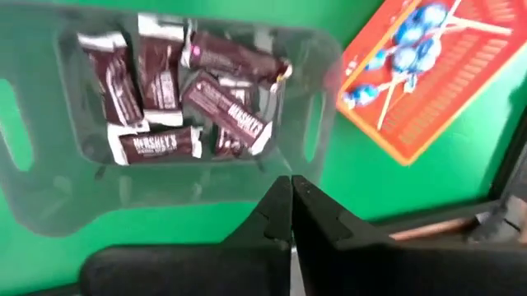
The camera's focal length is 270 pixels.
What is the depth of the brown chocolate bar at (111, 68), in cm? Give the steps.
True span ≈ 6.8 cm
Edge pixels: (100, 35), (130, 124)
Span in the image = √((130 − 100)² + (124 − 35)²) = 94 px
Distance = focal length × true span / span in the image = 270 × 6.8 / 94 = 19.5 cm
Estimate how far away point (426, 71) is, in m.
0.27
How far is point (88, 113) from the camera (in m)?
0.21
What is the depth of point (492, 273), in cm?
3.5
